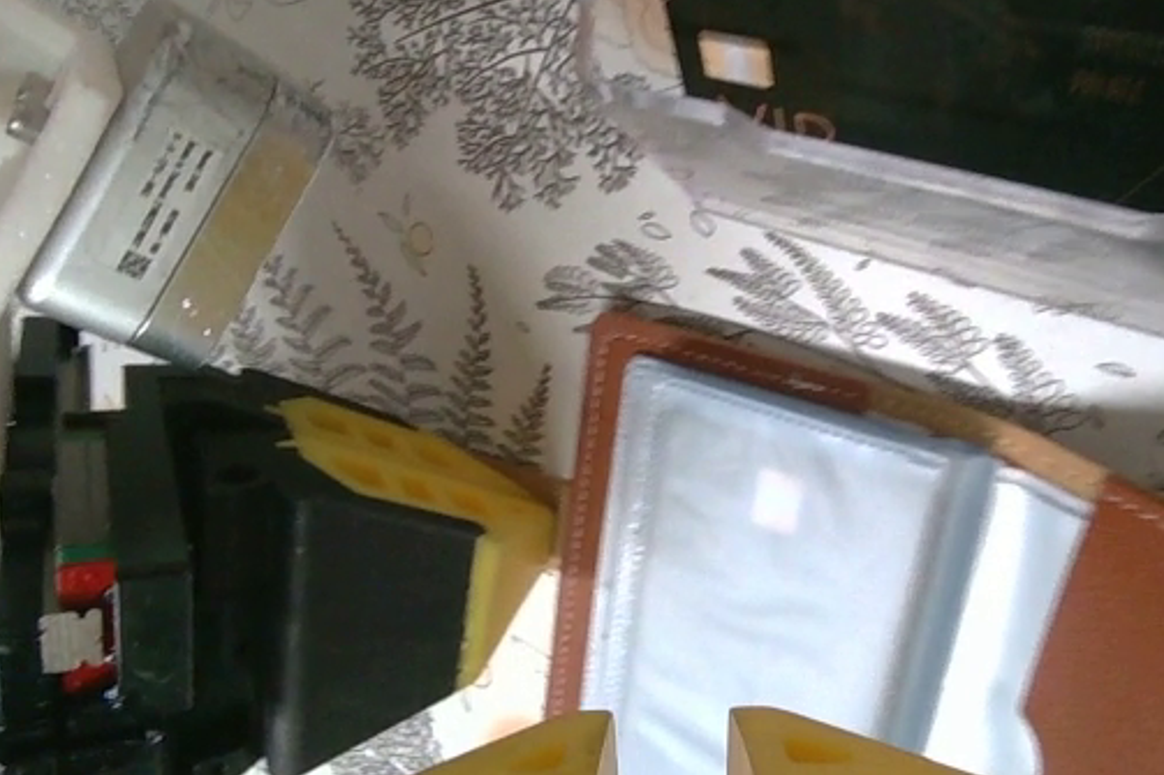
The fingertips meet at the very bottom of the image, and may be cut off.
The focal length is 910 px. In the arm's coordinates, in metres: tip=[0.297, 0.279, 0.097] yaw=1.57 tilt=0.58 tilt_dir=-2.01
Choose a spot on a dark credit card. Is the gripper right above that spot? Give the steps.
Dark credit card: at (1003, 12)
Where the gripper would land: (877, 539)
Offset right in the picture: about 0.021 m
Offset up in the picture: about 0.077 m
Picture right, in the arm's axes = (cos(yaw), sin(yaw)) = (cos(1.57), sin(1.57)) = (0.001, 1.000)
Picture up, in the arm's axes = (-sin(yaw), cos(yaw)) = (-1.000, 0.001)
Move = offset right * picture right + offset up * picture up = 0.021 * (0.001, 1.000) + 0.077 * (-1.000, 0.001) = (-0.077, 0.021) m
Goal = tip + move = (0.297, 0.279) + (-0.077, 0.021) = (0.220, 0.300) m
Distance to move = sqrt((-0.077)^2 + 0.021^2) = 0.080 m
Lined up (within 0.02 m)? 0.080 >= 0.02, so no
